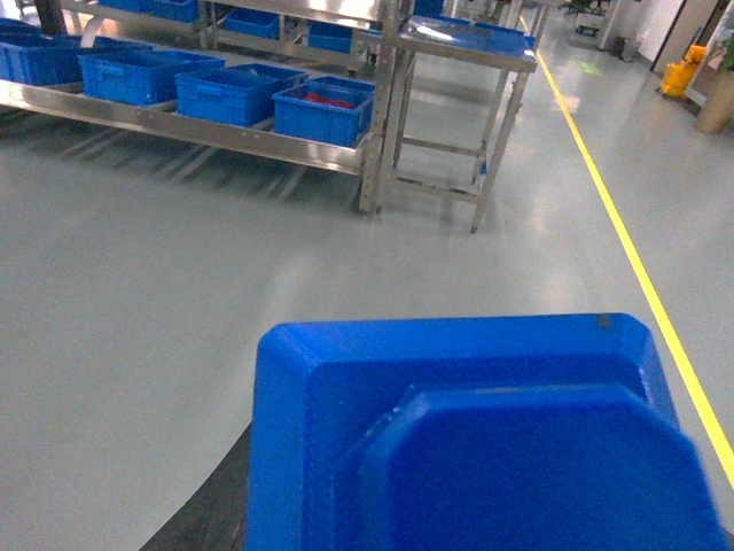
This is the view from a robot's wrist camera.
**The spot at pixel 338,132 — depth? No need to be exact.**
1.9 meters

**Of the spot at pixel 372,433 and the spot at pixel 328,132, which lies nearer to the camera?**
The spot at pixel 372,433

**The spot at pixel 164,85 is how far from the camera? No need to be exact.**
2.1 meters

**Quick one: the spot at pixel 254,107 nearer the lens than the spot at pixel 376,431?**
No

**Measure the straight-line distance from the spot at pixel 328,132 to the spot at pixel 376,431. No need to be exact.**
1.9 meters

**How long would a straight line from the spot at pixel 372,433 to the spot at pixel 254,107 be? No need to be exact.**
2.1 meters

